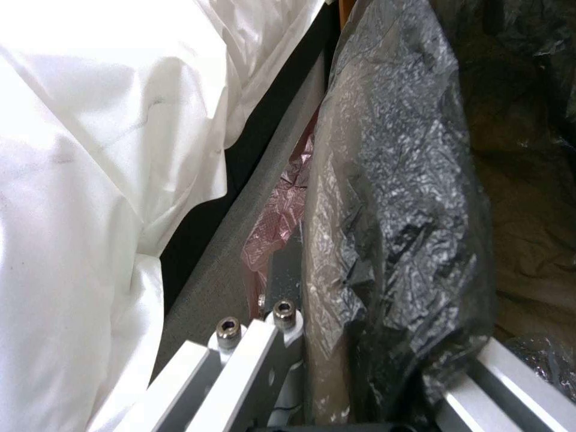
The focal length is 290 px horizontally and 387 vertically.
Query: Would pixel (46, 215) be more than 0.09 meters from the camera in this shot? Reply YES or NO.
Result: YES
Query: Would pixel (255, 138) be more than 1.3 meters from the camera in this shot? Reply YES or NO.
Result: NO
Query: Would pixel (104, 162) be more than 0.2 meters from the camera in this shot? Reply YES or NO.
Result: YES
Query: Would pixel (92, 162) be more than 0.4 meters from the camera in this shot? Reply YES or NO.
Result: NO
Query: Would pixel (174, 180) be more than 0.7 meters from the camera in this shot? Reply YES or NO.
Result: NO
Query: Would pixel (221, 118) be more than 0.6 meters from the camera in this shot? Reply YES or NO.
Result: NO
